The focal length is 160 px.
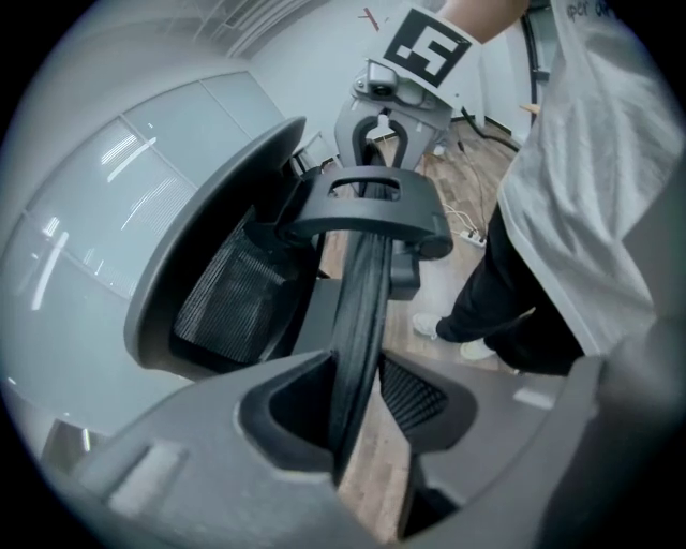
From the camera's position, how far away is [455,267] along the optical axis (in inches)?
39.86

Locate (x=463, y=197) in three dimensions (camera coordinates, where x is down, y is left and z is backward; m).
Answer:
(-0.696, -1.073, -1.212)

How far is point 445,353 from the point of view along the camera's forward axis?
0.812m

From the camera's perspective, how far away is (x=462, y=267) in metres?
0.985

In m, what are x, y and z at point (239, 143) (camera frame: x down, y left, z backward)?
(-1.683, 1.372, -1.515)

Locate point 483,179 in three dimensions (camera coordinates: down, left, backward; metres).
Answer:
(-0.942, -1.373, -1.187)

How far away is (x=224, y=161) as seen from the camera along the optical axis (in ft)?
4.535

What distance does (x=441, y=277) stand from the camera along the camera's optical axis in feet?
3.401

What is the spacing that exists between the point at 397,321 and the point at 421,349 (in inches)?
9.56

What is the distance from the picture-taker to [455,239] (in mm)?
1094

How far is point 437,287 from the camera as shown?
1.015m

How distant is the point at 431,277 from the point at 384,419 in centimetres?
98.3

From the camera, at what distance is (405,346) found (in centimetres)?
94.3

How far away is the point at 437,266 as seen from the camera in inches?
42.54
